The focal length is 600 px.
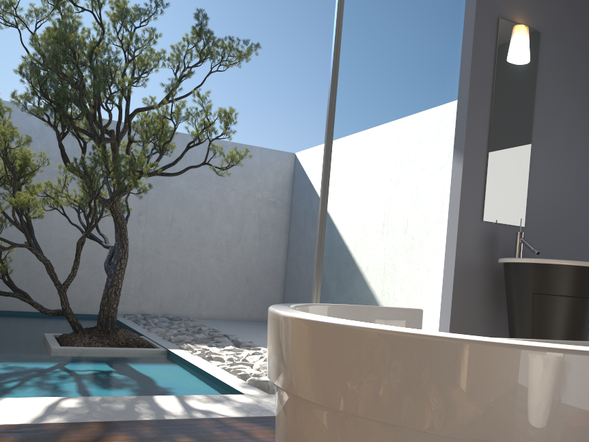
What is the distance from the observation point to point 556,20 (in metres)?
4.13

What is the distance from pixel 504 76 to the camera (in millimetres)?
3895

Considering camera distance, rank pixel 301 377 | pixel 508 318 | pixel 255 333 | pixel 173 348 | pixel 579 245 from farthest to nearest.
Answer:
pixel 255 333
pixel 173 348
pixel 579 245
pixel 508 318
pixel 301 377

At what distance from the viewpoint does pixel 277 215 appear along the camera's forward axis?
9746mm

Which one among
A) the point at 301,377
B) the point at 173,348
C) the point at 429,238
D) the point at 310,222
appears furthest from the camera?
the point at 310,222

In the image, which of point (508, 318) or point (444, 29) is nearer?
point (508, 318)

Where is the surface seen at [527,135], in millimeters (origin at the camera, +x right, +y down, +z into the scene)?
(1507, -548, 3965)

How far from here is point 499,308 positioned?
383 cm

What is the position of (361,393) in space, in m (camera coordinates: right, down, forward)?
(0.10, 0.25, 0.86)

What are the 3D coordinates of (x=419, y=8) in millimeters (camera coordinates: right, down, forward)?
(758, -1278, 3781)

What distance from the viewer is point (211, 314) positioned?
9.18 metres

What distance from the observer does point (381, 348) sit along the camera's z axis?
847 mm

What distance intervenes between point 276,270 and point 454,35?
6.26 metres

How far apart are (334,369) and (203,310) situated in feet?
27.7

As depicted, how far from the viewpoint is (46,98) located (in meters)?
4.95

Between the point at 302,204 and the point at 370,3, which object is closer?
the point at 370,3

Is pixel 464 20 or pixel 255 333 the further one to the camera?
pixel 255 333

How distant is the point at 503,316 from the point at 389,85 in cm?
162

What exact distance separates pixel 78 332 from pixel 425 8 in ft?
13.3

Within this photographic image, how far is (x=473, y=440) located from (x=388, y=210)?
9.45ft

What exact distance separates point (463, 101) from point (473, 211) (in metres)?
0.68

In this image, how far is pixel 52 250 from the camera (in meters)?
8.24

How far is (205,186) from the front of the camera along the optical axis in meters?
9.25
